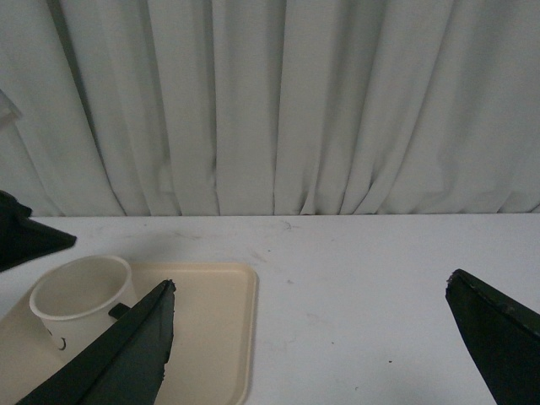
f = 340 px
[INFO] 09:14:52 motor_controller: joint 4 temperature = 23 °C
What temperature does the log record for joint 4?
23 °C
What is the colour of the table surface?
The table surface is white.
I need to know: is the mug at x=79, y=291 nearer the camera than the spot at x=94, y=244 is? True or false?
true
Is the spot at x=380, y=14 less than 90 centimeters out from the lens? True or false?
true
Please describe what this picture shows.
The picture shows a mug on a beige tray upon a white table, with a pale curtain behind it and dark gripper fingers at the edges of the view.
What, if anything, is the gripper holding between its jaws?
Nothing.
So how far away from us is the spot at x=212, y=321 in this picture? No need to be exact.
Close to 41 centimeters.
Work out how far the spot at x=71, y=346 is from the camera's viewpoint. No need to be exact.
Estimated at 34 centimeters.
